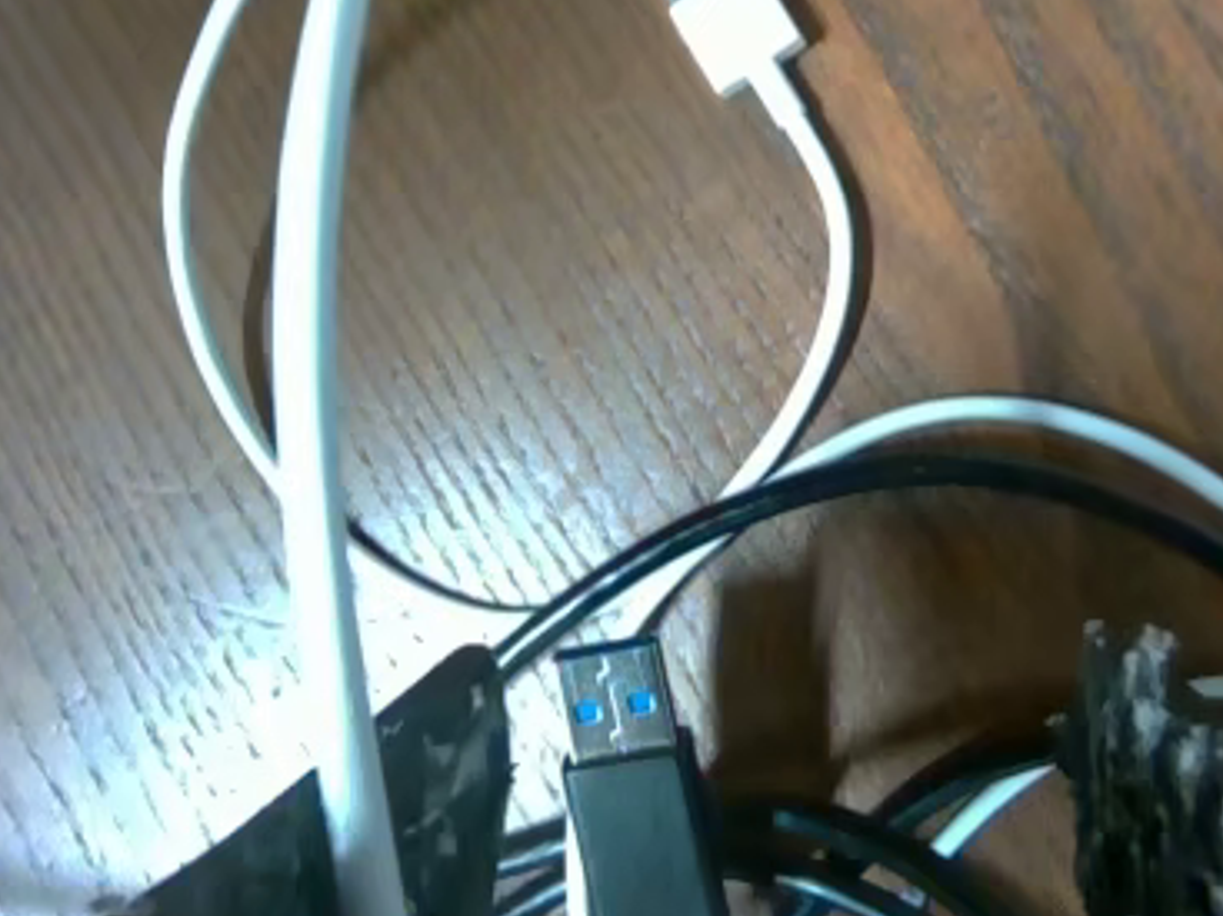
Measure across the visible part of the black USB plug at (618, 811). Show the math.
Physical size ≈ 1.5 cm
Edge pixels: (570, 821), (701, 796)
Size in the image = √((701 − 570)² + (821 − 796)²) = 133 px
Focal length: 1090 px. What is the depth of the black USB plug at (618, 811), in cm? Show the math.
Distance from the camera = focal length × physical size ÷ size in the image = 1090 × 1.5 ÷ 133 = 12.3 cm
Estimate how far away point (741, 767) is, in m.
0.145
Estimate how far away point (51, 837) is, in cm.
15.6
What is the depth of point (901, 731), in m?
0.143
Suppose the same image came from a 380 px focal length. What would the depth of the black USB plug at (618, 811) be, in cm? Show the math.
Distance from the camera = focal length × physical size ÷ size in the image = 380 × 1.5 ÷ 133 = 4.3 cm
